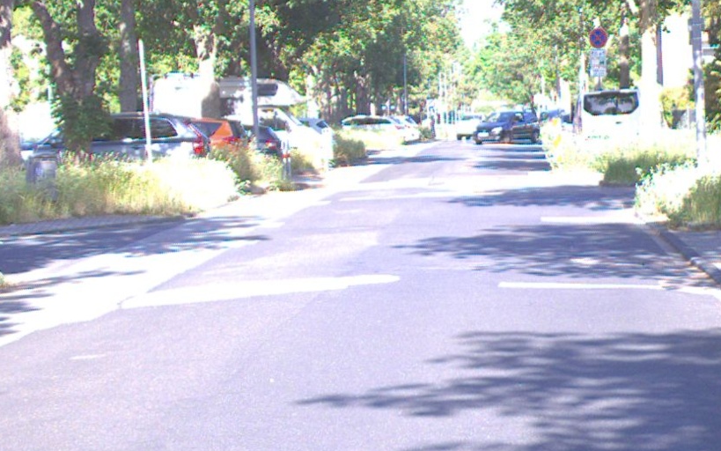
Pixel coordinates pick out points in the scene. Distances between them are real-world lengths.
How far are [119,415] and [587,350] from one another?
4.63 metres

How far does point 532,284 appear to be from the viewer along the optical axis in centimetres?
2624

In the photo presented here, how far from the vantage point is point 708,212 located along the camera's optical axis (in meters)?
37.8

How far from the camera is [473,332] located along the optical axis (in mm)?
20137

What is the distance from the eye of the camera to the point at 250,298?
82.0ft

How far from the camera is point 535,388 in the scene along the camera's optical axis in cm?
1652

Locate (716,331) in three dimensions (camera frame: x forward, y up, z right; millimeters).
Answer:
(20399, -719, 2408)

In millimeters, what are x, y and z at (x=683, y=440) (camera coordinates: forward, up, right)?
(13864, -984, 1487)

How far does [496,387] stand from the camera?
16.6 m

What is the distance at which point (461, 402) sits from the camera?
1558cm

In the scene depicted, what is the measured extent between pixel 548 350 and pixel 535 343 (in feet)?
1.49

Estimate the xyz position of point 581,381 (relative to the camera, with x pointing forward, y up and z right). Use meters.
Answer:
(16.84, -0.87, 1.23)

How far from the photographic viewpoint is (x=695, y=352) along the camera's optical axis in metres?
18.7

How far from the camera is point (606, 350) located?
18.9 metres
